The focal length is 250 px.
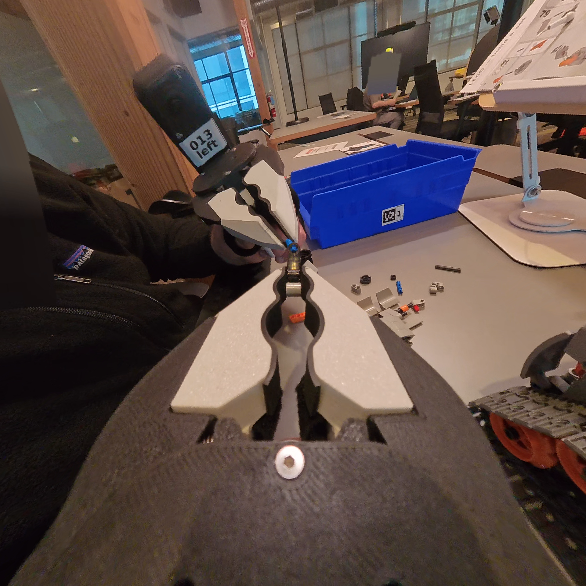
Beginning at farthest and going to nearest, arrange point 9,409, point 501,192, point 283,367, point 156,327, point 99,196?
point 501,192, point 99,196, point 156,327, point 283,367, point 9,409

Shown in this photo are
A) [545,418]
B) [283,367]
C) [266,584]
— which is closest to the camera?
[266,584]

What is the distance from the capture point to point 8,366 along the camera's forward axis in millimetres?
175

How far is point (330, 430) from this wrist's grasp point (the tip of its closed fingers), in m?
0.147

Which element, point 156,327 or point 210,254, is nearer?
point 156,327

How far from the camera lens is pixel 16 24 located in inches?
100.25

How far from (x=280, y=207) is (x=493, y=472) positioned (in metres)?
0.164

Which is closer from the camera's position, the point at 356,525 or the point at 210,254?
the point at 356,525

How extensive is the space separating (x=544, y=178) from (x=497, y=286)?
15.27 inches

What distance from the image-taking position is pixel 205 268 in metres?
0.410

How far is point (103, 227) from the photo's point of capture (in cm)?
31.7

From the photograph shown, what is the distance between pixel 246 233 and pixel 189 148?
0.125 m

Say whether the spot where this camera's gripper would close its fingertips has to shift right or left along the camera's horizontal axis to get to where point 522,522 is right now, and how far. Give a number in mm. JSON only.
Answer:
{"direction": "right", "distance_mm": 42}

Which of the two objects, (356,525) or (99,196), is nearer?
(356,525)

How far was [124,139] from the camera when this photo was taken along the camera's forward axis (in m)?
0.611

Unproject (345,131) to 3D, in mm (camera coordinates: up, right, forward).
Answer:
(1156, 379, 1758)

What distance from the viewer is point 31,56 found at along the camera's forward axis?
262.8 centimetres

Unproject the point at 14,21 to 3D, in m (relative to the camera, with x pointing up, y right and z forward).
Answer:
(2.795, -2.870, 2.534)

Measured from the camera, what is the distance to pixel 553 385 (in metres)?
0.163

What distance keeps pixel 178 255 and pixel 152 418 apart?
389 mm

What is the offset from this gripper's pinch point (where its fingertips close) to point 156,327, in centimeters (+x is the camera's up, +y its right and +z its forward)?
(-5.7, -16.7, 14.7)

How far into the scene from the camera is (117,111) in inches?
22.70

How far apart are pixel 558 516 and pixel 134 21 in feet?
3.147

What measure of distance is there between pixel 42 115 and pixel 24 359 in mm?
4081

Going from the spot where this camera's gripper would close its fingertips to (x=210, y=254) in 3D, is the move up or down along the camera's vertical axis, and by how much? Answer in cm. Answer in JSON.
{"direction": "up", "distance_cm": 4.5}

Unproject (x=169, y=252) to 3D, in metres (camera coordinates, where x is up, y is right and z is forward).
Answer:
(0.067, -0.206, 0.410)

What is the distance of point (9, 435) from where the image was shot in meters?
0.167
